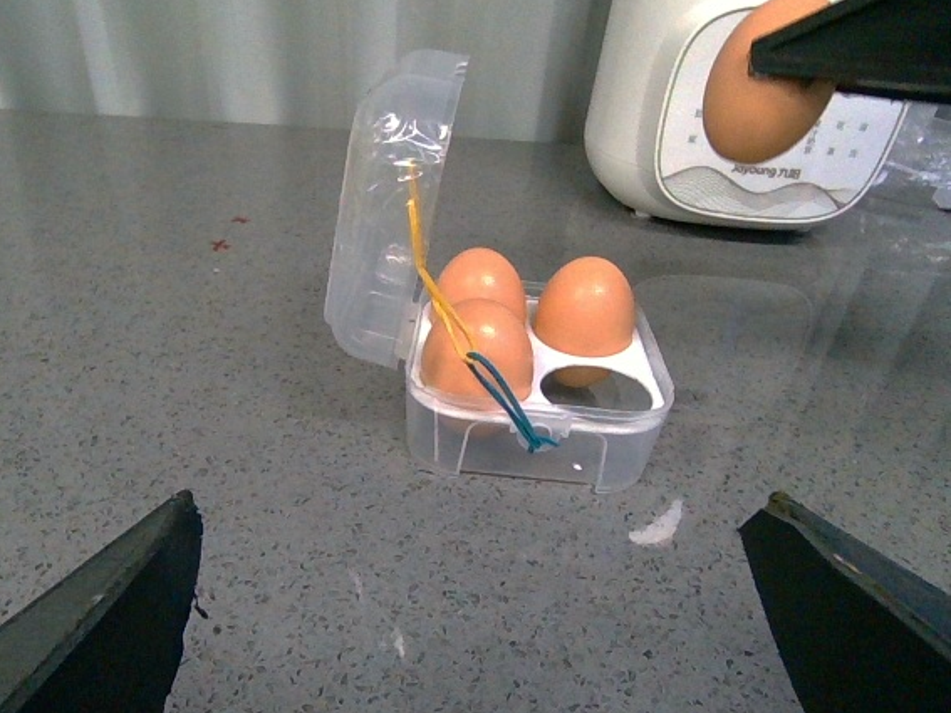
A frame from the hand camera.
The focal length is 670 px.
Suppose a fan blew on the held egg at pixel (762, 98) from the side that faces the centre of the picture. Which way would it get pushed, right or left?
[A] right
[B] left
A
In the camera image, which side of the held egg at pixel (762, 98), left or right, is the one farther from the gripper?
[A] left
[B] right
B
